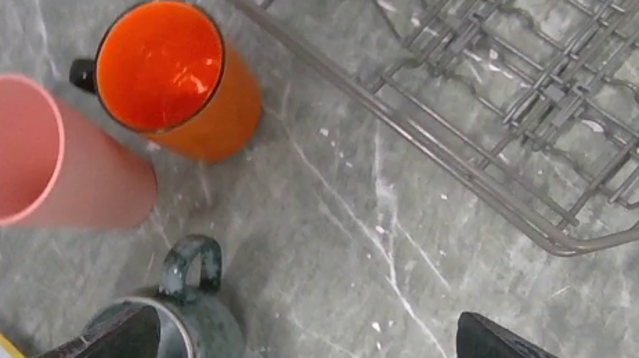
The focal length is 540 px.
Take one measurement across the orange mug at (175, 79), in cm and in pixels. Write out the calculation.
Real size ≈ 11.4 cm
Opposite edges: (111, 25), (246, 139)
Apparent size = √((246 − 111)² + (139 − 25)²) = 177 px
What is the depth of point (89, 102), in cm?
44.2
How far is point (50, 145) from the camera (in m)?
0.366
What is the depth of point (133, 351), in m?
0.127
